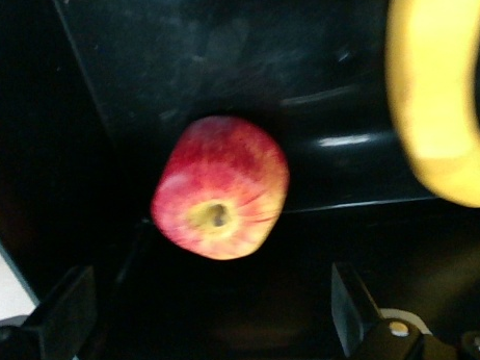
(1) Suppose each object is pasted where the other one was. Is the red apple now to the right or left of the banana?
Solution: right
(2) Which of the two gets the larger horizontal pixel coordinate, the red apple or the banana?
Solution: the banana
